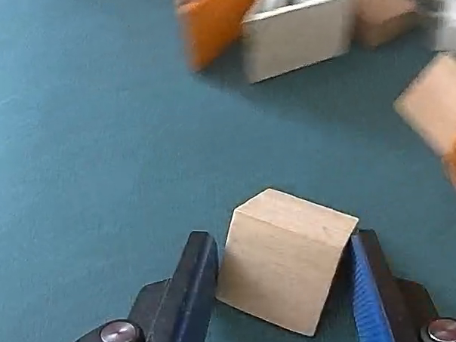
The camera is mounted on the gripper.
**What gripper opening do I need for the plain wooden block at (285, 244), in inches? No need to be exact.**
It measures about 1 inch.

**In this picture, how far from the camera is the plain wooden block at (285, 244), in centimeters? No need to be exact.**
Approximately 11 centimeters.

